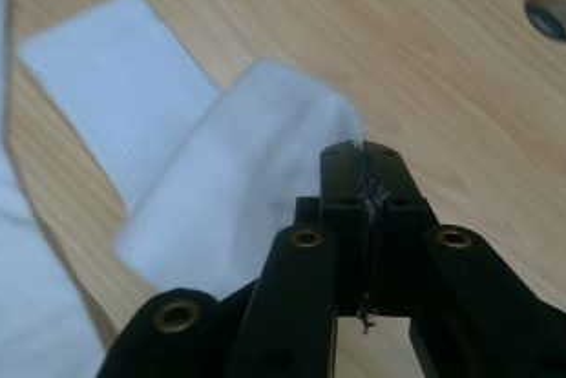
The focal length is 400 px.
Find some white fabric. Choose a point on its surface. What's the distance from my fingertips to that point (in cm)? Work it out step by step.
Where the fingertips would meet: pixel (348, 181), depth: about 11.2 cm
White fabric: pixel (134, 92), depth: about 21.0 cm
Forward = object depth - fingertip depth = 21.0 - 11.2 = 9.8 cm
Right of the fingertips: about -10.6 cm
Down from the fingertips: about -4.2 cm
Straight-line distance = sqrt(forward^2 + right^2 + down^2) = sqrt(9.8^2 + (-10.6)^2 + (-4.2)^2) = 15.0 cm
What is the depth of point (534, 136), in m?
0.25
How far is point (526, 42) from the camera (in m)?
0.28
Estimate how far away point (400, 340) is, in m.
0.19
